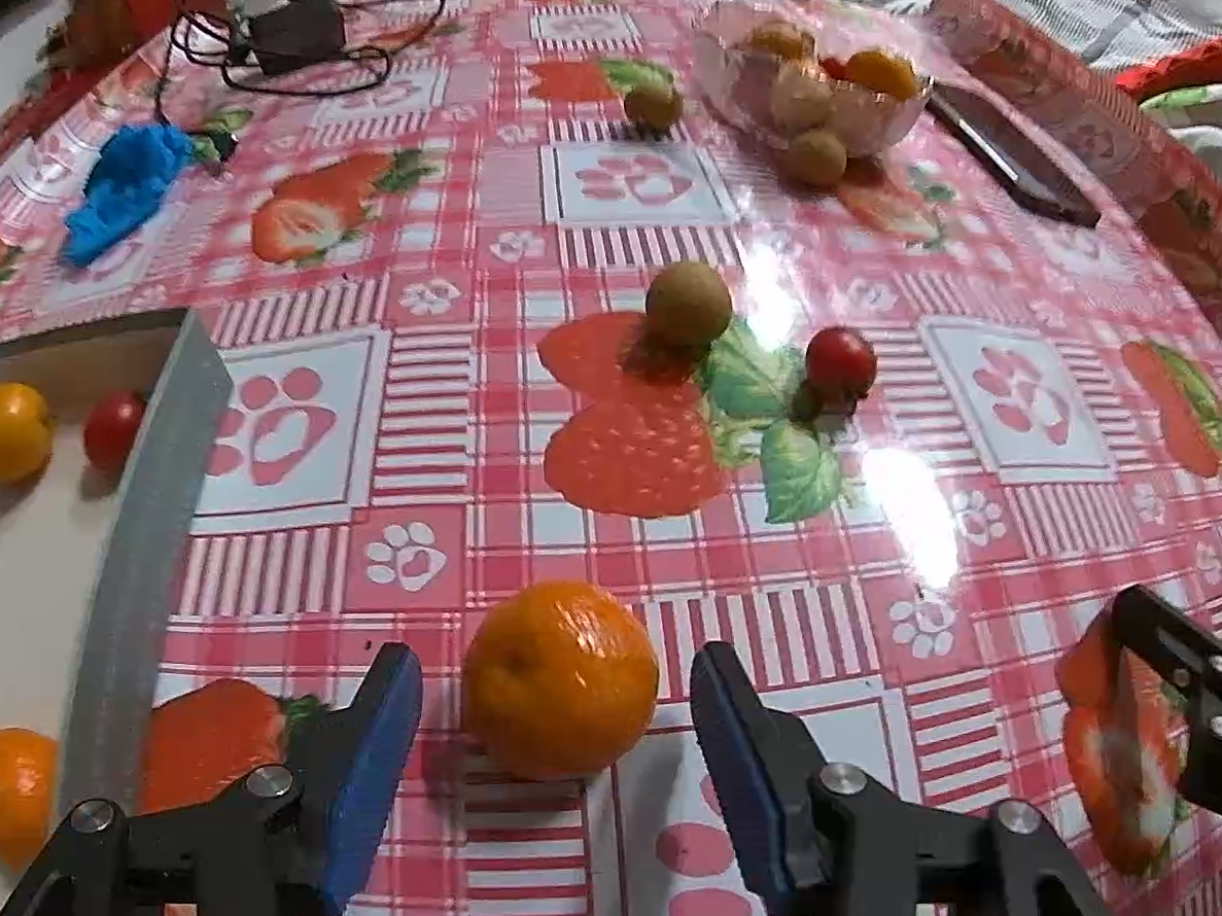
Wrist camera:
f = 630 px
The true width of the orange at (560, 671) is thirty-five millimetres.
The distance separating the bowl at (737, 81) and the orange at (560, 671) is roughly two hundred seventy-four millimetres.
